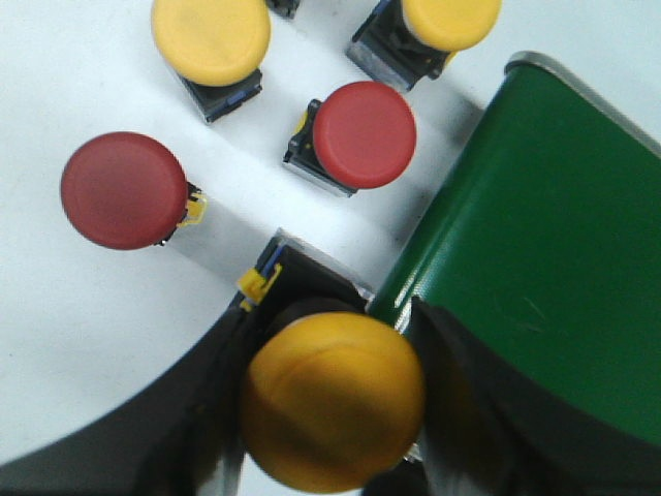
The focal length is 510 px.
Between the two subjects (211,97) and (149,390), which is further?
(211,97)

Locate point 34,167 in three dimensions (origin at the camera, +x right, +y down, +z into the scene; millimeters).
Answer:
(-131, -25, 226)

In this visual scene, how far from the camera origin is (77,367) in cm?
23.3

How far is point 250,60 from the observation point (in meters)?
0.171

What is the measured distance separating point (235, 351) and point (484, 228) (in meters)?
0.125

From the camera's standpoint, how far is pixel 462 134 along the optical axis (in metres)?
0.268

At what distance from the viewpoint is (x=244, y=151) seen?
245 mm

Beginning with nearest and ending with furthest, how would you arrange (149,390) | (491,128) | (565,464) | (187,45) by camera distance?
(565,464) → (149,390) → (187,45) → (491,128)

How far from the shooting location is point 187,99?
23.8 cm

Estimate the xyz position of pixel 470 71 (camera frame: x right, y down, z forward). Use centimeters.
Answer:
(7.3, -8.1, 26.8)

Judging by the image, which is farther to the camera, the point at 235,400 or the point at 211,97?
the point at 211,97

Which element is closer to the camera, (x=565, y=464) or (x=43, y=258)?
(x=565, y=464)

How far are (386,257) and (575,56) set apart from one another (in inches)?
6.11

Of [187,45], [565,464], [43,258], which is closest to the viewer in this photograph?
[565,464]

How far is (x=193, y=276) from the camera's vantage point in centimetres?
24.3

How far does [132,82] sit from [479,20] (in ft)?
0.501

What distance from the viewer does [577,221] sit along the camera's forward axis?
0.207 meters

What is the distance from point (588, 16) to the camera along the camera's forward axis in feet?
0.933

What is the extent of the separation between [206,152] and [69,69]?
68mm

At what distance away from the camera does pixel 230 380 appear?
0.098 m

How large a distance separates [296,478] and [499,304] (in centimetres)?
12.7

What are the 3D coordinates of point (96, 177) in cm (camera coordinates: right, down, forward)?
(-7.4, -1.5, 16.2)

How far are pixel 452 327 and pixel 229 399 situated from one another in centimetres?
4.9
